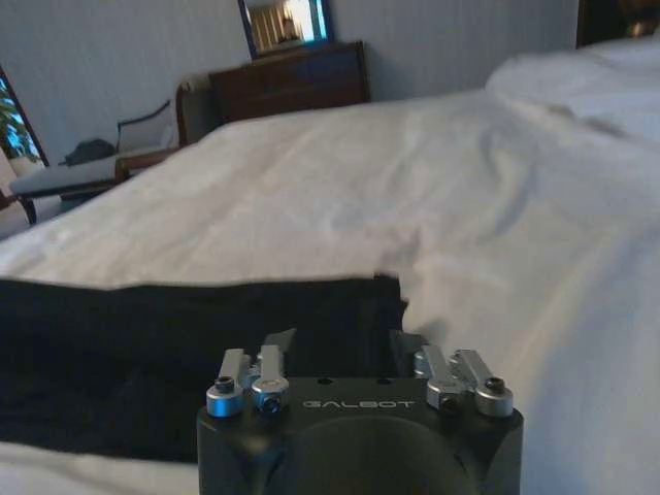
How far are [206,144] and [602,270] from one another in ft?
4.149

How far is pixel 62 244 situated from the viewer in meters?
0.636

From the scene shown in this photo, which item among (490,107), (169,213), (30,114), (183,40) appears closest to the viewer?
(169,213)

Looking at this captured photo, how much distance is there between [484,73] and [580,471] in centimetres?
353.2

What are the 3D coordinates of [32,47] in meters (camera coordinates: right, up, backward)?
(-2.602, 1.806, -3.560)

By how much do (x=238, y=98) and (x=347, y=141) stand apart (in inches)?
94.42

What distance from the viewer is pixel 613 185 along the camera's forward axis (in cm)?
49.3

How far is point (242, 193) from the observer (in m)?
0.706

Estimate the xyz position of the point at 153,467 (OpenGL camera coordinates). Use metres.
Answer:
(-0.103, -0.130, -0.240)

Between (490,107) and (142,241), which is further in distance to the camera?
(490,107)

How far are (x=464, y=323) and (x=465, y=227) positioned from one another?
0.169 m

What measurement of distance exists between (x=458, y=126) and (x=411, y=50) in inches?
109.89

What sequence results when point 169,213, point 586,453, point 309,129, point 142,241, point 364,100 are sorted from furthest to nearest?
1. point 364,100
2. point 309,129
3. point 169,213
4. point 142,241
5. point 586,453

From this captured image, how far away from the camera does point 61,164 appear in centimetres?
360.2

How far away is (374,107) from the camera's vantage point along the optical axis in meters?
1.403

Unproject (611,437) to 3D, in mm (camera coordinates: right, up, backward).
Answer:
(152, -100, -214)

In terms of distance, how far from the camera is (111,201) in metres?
0.850

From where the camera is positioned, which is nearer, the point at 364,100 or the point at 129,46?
the point at 364,100

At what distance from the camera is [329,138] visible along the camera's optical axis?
993 millimetres

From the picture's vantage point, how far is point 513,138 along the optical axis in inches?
27.72

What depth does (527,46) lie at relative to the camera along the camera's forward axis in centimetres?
305.7

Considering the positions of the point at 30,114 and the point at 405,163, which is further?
the point at 30,114

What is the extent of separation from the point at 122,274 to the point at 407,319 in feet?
1.198
